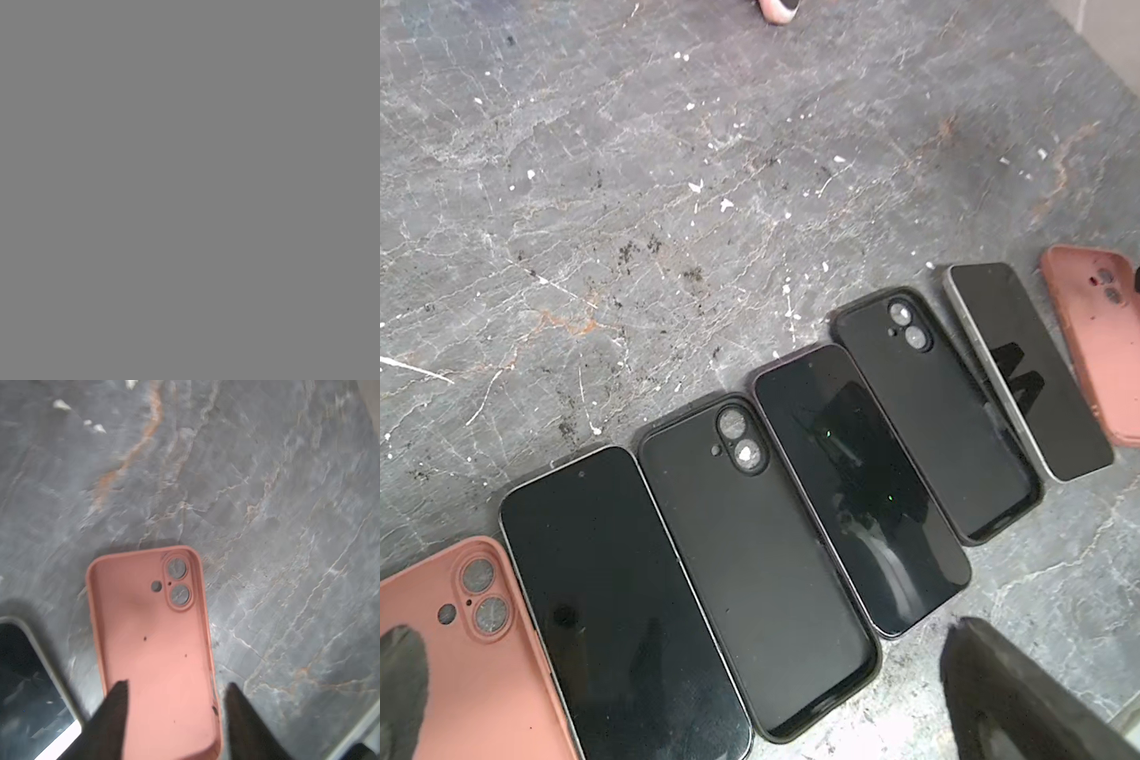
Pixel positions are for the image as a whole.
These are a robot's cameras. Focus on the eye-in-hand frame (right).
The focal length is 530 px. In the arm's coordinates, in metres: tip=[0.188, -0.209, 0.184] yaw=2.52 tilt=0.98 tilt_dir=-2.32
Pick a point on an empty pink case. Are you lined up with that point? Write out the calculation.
Empty pink case: pixel (487, 730)
Going straight down, the gripper lands at: (610, 672)
Offset right in the image ≈ -0.049 m
Offset up in the image ≈ -0.021 m
Image right, in the arm's axes = (cos(yaw), sin(yaw)) = (cos(2.52), sin(2.52)) = (-0.813, 0.582)
Image up, in the arm's axes = (-sin(yaw), cos(yaw)) = (-0.582, -0.813)
Move = offset right × image right + offset up × image up = -0.049 × (-0.813, 0.582) + (-0.021) × (-0.582, -0.813) = (0.052, -0.011) m
New position = tip + move = (0.188, -0.209) + (0.052, -0.011) = (0.240, -0.220) m
Length of the move = √(0.052² + (-0.011)²) = 0.053 m
Lined up (within 0.02 m)? 0.053 ≥ 0.02, so no
